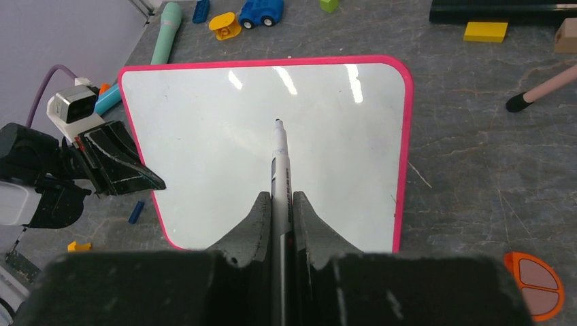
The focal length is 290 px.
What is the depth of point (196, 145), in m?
0.35
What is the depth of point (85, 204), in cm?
61.1
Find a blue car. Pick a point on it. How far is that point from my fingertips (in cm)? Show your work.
Where the fingertips would meet: pixel (284, 198), depth ~ 14.9 cm
Blue car: pixel (261, 13), depth ~ 58.7 cm
Ahead = object depth - fingertip depth = 58.7 - 14.9 = 43.8 cm
Right of the fingertips ~ -5.0 cm
Down from the fingertips ~ -32.1 cm
Distance = sqrt(ahead**2 + right**2 + down**2) = sqrt(43.8**2 + (-5.0)**2 + (-32.1)**2) = 54.5 cm
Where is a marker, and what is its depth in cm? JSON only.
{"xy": [281, 191], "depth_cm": 13.3}
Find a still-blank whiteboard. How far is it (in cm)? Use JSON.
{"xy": [205, 108], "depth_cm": 31.6}
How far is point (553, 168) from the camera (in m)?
0.34
